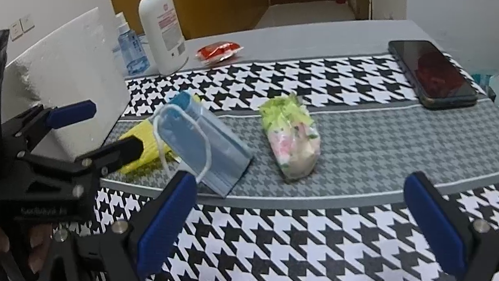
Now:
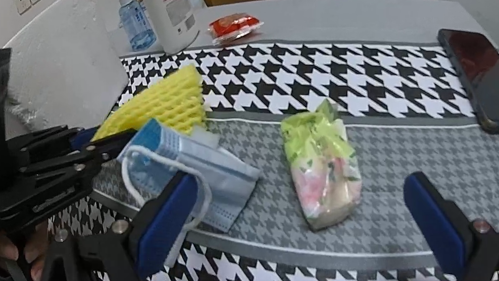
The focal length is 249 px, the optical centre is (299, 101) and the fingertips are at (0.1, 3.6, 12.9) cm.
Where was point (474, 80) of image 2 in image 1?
[417, 74]
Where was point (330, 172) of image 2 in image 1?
[295, 131]
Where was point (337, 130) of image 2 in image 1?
[302, 110]
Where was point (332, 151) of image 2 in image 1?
[297, 121]
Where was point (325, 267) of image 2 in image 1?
[299, 208]
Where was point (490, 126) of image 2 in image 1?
[430, 103]
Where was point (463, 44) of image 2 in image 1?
[409, 50]
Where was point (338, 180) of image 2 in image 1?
[302, 138]
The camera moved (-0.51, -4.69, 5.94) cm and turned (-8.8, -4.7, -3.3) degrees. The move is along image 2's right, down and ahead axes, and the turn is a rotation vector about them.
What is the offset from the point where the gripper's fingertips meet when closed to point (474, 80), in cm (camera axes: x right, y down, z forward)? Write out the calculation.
Match in image 1: (417, 74)
Lens distortion: significant, but it mostly cancels in the depth
Without the rotation = (417, 74) rotated by (8.8, 4.7, 3.3) degrees = (450, 40)
Parallax in y = 40 - 80 = -40 px
Pixels from centre = 40 - 101 = -61 px
Depth = (focal length * move down - pixels from centre * move ahead) / parallax = (249 * (-4.69) - (-61) * 5.94) / (-40) = (-1167.81 - (-362.34)) / (-40) = -805.47 / (-40) = 20.1 cm
Right of the camera ~ 17.2 cm
Down from the camera ~ -2.1 cm
Offset = (right, down, depth) - fingertips = (17.2, -2.1, 20.1) - (0.1, 3.6, 12.9) = (17.1, -5.7, 7.2) cm
If I closed now, would that point be between the fingertips? no
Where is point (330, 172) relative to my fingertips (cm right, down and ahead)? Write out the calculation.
Match in image 1: (295, 131)
Lens distortion: small
Without the rotation = (295, 131) rotated by (8.8, 4.7, 3.3) degrees = (315, 93)
Parallax in y = 93 - 172 = -79 px
Pixels from centre = 93 - 101 = -8 px
Depth = (focal length * move down - pixels from centre * move ahead) / parallax = (249 * (-4.69) - (-8) * 5.94) / (-79) = (-1167.81 - (-47.52)) / (-79) = -1120.29 / (-79) = 14.2 cm
Right of the camera ~ 1.8 cm
Down from the camera ~ 4.2 cm
Offset = (right, down, depth) - fingertips = (1.8, 4.2, 14.2) - (0.1, 3.6, 12.9) = (1.7, 0.6, 1.3) cm
If I closed now, would that point be between the fingertips? maybe
